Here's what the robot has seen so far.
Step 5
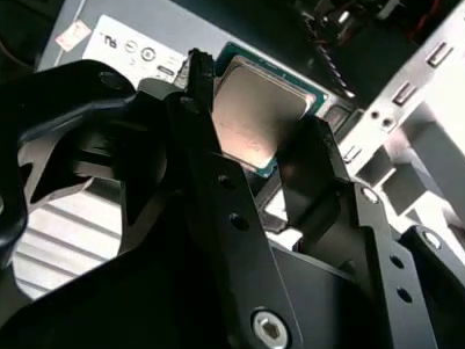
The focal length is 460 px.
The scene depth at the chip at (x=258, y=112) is 0.149 meters.
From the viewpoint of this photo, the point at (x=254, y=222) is 0.085 meters away.
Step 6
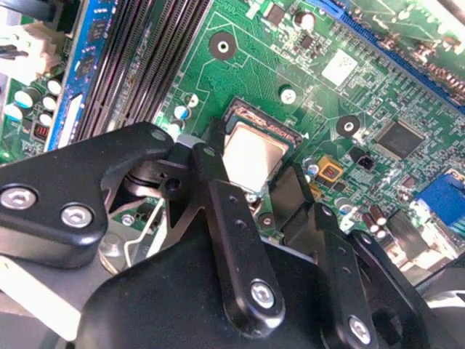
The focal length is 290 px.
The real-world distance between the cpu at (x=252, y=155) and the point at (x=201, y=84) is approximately 0.044 meters.
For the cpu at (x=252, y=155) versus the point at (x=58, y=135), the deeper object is the cpu at (x=252, y=155).
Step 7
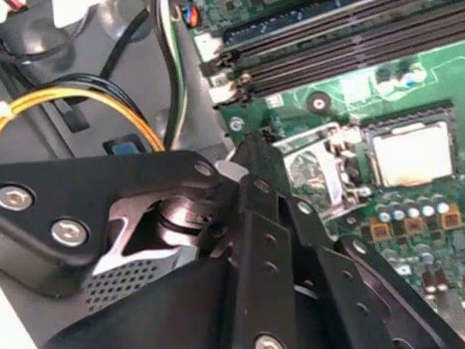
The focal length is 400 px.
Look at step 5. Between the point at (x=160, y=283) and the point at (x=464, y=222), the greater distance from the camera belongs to the point at (x=464, y=222).
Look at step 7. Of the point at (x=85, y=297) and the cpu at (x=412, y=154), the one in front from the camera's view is the point at (x=85, y=297).
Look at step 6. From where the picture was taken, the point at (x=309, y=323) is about 0.072 meters away.
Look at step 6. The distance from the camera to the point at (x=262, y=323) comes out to 0.060 meters.
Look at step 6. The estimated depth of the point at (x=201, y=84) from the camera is 0.137 meters.
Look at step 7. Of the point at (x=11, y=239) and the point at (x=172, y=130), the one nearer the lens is the point at (x=11, y=239).
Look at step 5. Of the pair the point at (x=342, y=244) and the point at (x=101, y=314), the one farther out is the point at (x=342, y=244).
